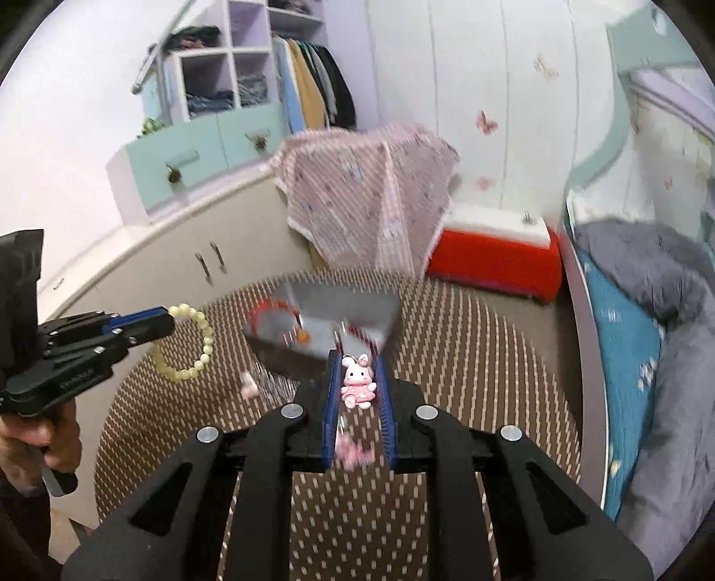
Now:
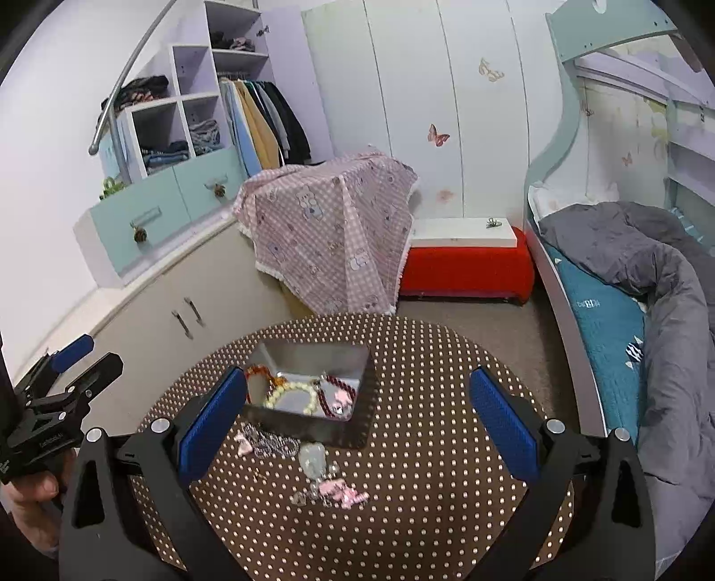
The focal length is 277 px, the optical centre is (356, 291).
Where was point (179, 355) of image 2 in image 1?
[196, 298]
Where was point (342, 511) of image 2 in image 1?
[343, 470]
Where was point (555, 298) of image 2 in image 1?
[579, 304]
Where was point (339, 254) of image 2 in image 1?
[373, 221]
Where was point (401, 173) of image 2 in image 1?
[444, 153]
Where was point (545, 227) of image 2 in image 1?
[580, 233]
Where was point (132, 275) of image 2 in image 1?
[160, 214]
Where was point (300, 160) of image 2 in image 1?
[344, 126]
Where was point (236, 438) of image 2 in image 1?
[241, 376]
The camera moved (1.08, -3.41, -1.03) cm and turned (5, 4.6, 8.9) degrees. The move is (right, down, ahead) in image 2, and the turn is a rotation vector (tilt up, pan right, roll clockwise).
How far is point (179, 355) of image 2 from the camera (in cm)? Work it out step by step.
Match in image 1: (196, 298)
Lens distortion: too large to triangulate
Depth ~ 76.8 cm
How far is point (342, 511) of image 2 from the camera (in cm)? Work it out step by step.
Match in image 1: (343, 470)
Lens distortion: too large to triangulate
Depth ~ 19.7 cm
